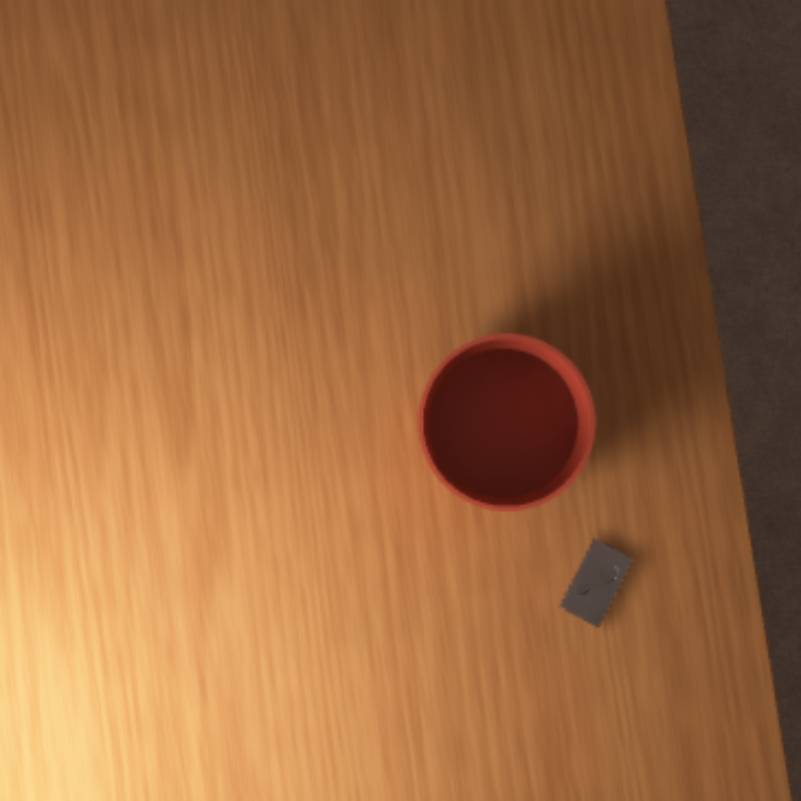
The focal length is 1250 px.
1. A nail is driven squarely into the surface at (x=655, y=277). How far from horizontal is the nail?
90 deg
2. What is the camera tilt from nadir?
3 deg
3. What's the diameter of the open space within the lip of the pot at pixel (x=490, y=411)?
13.1 centimeters
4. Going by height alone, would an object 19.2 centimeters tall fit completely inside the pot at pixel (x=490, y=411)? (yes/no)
no
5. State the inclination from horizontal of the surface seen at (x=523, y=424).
0 deg
